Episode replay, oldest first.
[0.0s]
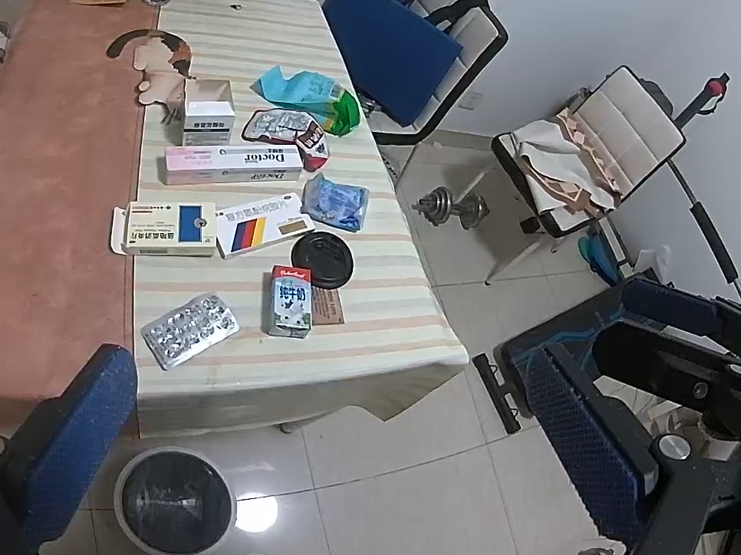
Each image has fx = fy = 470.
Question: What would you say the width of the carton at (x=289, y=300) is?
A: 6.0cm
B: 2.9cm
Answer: A

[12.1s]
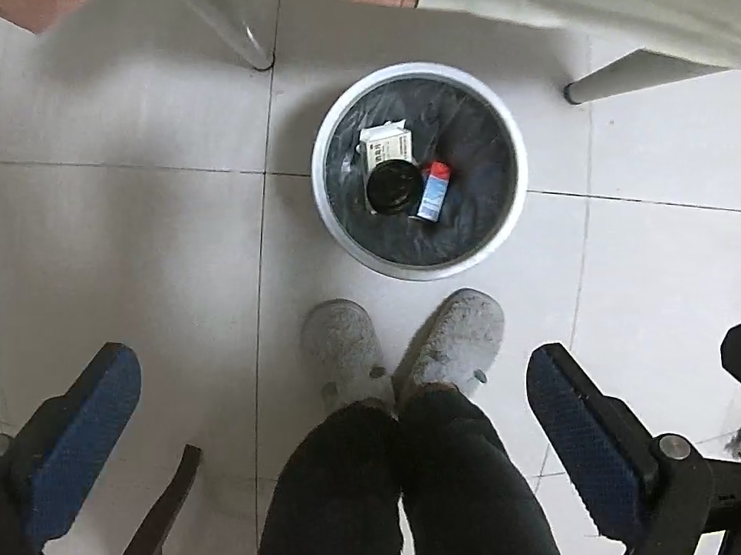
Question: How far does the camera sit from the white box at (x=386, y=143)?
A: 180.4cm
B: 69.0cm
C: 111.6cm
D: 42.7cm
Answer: B

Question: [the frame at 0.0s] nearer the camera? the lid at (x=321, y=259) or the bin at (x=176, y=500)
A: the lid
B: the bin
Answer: A

